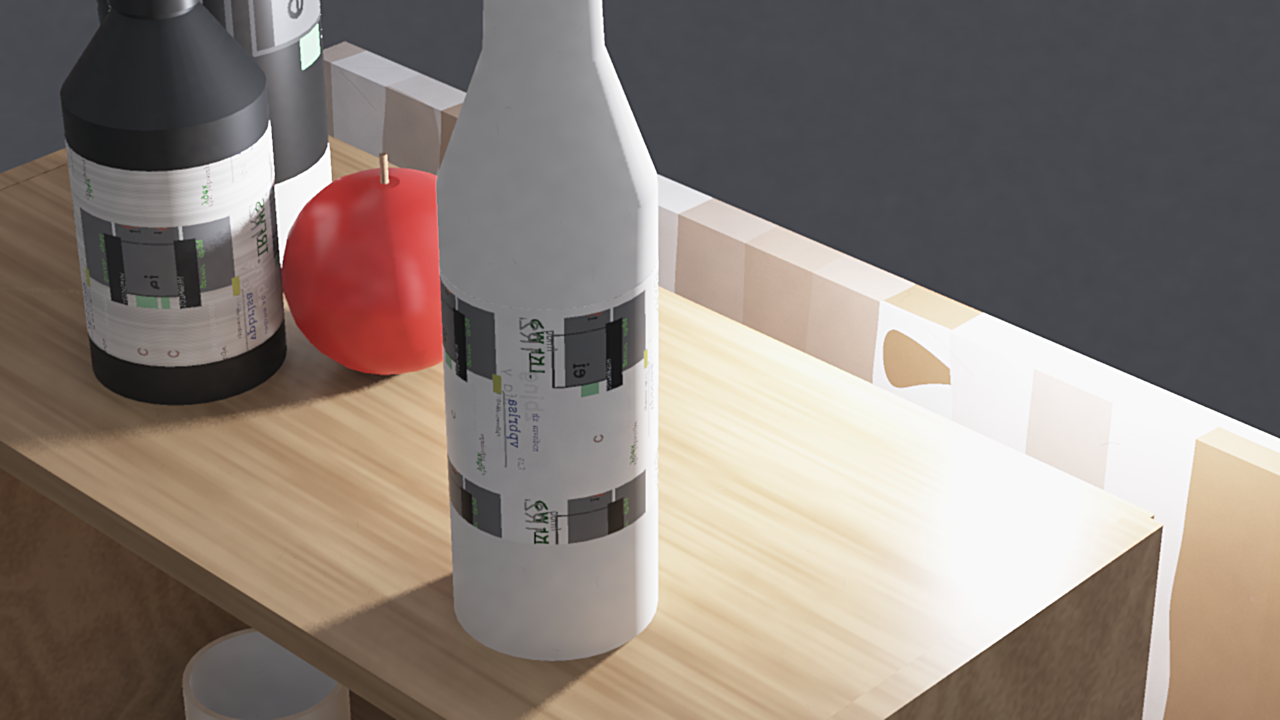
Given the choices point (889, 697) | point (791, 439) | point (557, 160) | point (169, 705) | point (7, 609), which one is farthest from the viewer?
point (169, 705)

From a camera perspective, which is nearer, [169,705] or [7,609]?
[7,609]

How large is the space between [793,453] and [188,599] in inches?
15.95

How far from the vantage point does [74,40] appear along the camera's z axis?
4.057m

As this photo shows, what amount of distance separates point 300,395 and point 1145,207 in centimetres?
277.7

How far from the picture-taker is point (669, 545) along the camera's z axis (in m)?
0.853

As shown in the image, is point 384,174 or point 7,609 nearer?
point 384,174

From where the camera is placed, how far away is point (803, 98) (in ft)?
12.726

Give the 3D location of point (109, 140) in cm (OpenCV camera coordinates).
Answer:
(-16.6, -6.9, 87.8)

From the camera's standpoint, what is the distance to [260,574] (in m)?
0.840

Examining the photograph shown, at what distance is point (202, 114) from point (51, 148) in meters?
2.952

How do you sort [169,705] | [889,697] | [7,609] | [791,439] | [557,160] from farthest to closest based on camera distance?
[169,705]
[7,609]
[791,439]
[889,697]
[557,160]

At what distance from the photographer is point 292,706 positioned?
3.975ft

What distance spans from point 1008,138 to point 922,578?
2.981 metres

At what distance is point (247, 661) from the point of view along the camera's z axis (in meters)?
1.197

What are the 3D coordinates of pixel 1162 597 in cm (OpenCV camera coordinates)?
(19.1, 8.7, 102.8)

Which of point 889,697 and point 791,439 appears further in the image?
point 791,439

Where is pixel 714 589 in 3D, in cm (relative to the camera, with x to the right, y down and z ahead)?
(2.2, 6.8, 83.2)

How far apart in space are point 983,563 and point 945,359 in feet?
0.742

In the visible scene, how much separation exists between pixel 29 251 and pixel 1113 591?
415 millimetres

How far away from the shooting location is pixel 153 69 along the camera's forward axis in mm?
875

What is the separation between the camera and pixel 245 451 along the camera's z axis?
2.951 ft

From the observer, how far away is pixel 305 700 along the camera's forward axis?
47.54 inches
